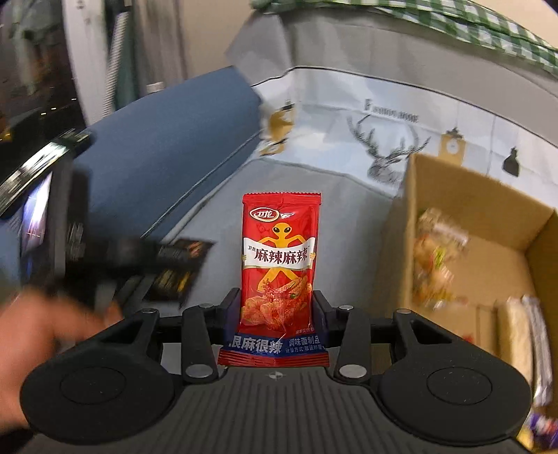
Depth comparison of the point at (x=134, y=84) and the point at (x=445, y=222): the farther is the point at (x=134, y=84).
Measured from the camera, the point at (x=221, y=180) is 46.3 centimetres away.
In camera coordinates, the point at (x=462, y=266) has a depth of 28.1 centimetres.
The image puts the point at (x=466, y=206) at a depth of 30.3 centimetres.
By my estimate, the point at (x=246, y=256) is 14.7 centimetres from the camera.
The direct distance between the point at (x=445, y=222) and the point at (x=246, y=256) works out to 28.3 centimetres.
